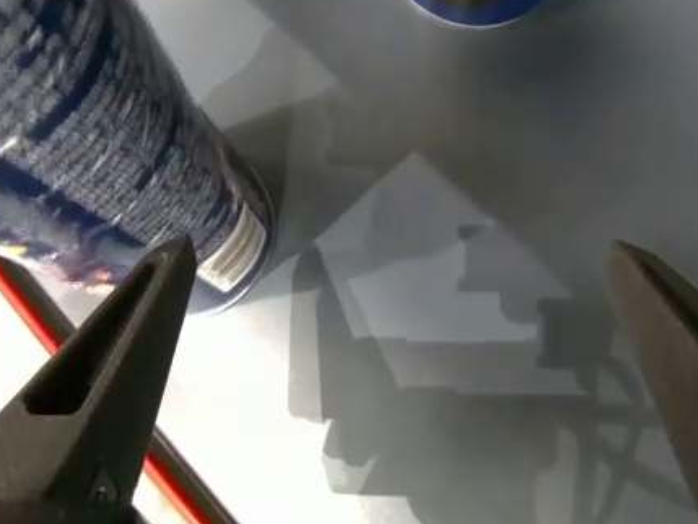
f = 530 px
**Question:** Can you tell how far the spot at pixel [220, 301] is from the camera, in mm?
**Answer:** It's 196 millimeters away.

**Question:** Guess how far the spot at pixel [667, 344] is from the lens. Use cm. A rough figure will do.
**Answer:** Roughly 10 centimeters from the viewpoint.

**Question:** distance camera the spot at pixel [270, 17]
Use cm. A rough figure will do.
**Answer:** About 24 centimeters from the camera.

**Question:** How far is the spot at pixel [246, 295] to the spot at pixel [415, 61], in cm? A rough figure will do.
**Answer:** Roughly 12 centimeters in a straight line.

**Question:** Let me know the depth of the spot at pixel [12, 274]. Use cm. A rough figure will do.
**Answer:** Approximately 21 centimeters.

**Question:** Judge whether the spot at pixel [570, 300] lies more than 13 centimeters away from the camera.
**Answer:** Yes

